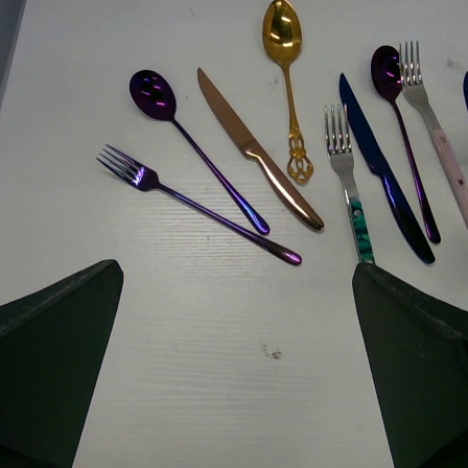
Question: Measuring x from the photo's centre, increasing to the left, is the purple fork at 136,173's horizontal error positive or negative?
Answer: positive

Question: Which vertical edge of the frame is not the closest one to the dark blue knife at 381,169, left or right?
Answer: left

Question: Which half of a non-mirrored copy of this photo contains the teal-handled fork at 345,169, left or right?
Answer: right

Question: On a mirror-reversed display of this view, which side of the gold spoon at 282,34 would the purple fork at 136,173 show up on, left or right?
Answer: right

Question: If the pink-handled fork at 439,144 and the purple spoon at 154,94 are sorted by x with reverse=False, which ends up last, the purple spoon at 154,94 or the pink-handled fork at 439,144?
Answer: the pink-handled fork

Question: Swiping the teal-handled fork at 345,169 away from the gripper: left or right, from the camera's view?
Answer: right

